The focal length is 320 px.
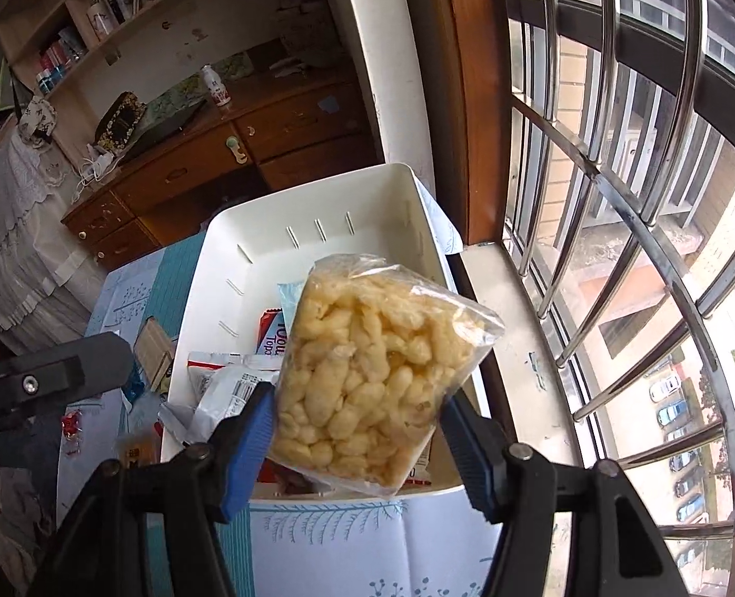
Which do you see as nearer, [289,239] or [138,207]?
[289,239]

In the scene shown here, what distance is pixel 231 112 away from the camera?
0.68 m

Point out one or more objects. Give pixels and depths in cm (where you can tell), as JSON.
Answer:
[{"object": "tray", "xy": [313, 203], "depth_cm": 36.5}, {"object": "barred window", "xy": [620, 203]}]

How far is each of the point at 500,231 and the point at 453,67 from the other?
440mm

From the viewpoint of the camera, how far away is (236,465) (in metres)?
0.07

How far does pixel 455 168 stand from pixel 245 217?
498 mm

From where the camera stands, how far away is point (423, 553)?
0.653 ft

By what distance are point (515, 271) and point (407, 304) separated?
2.318 ft

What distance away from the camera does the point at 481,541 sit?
194 millimetres

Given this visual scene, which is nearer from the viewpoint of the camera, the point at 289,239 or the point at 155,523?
the point at 155,523

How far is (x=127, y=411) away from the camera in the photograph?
33.2cm

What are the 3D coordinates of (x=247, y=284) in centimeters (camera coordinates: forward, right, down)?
(39.8, -15.6, -1.9)

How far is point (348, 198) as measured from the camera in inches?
14.28

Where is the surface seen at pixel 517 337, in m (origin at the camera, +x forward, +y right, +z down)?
(0.635, 0.321, 0.082)

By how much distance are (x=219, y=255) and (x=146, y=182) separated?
2.422ft

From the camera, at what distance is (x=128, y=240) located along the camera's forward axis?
946 mm

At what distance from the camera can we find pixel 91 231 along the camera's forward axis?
0.86 m

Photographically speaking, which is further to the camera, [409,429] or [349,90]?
[349,90]
